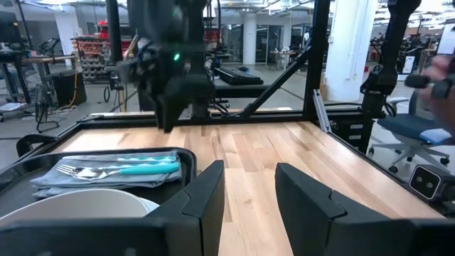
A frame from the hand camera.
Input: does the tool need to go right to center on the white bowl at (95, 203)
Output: Nope
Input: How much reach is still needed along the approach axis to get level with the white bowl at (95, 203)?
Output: Around 0.135m
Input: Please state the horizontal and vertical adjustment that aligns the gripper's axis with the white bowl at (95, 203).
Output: Left: 0.174m / down: 0.124m
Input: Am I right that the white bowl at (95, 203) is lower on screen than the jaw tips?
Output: Yep
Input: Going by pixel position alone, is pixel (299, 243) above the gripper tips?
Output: Nope
